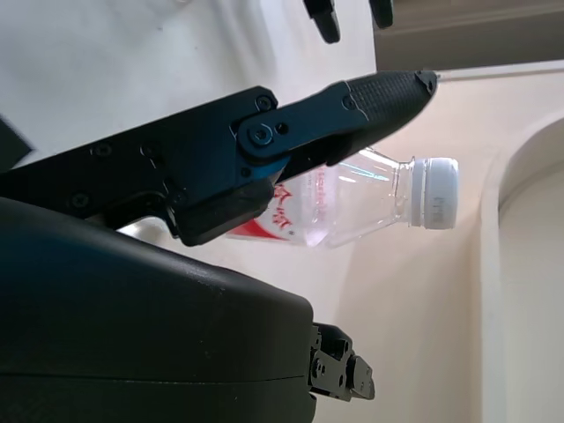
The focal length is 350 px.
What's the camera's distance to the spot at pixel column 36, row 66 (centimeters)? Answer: 14.4 cm.
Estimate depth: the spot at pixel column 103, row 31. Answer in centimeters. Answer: 16.8 cm.
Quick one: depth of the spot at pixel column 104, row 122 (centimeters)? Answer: 17.3 cm.
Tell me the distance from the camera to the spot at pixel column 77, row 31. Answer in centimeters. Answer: 15.7 cm.
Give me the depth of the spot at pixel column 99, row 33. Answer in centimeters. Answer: 16.6 cm.
